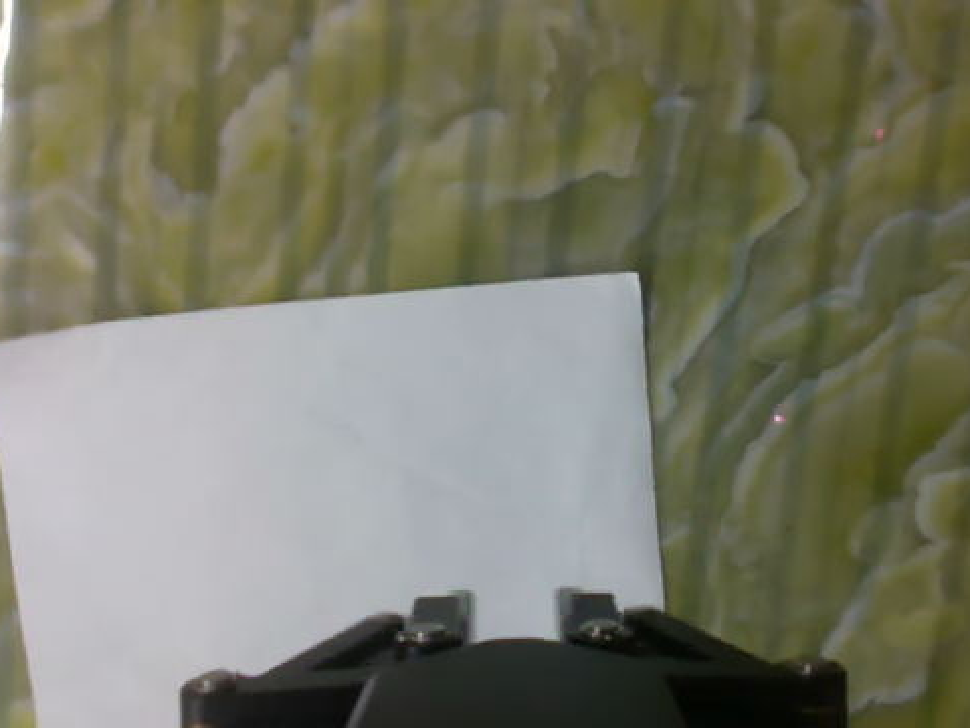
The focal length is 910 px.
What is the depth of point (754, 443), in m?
0.42
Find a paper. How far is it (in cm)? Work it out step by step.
Pixel: (296, 464)
Endpoints: (13, 547), (647, 428)
Size in pixels = sqrt((647 - 13)**2 + (547 - 428)**2) = 645 px
True size ~ 29.5 cm
Depth = focal length * true size / size in pixels = 910 * 29.5 / 645 = 41.6 cm
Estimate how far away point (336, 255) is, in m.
0.41
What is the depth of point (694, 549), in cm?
42.2
